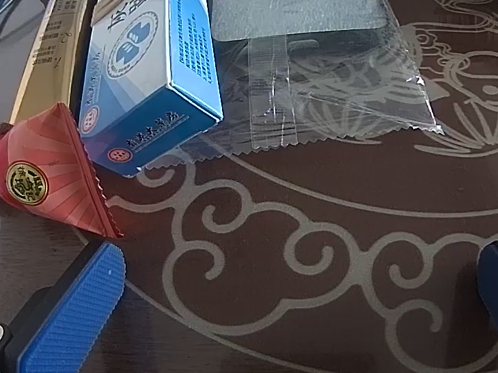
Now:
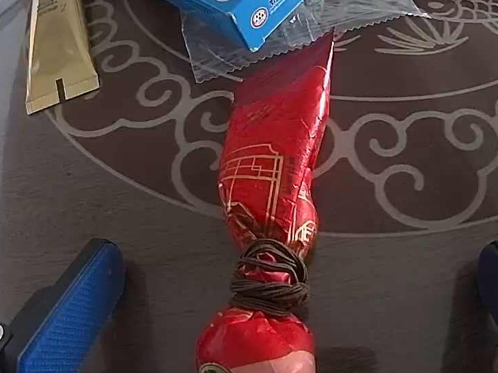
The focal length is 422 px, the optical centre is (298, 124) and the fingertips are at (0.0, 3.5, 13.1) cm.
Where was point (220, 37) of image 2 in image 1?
[235, 111]
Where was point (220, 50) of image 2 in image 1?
[233, 127]
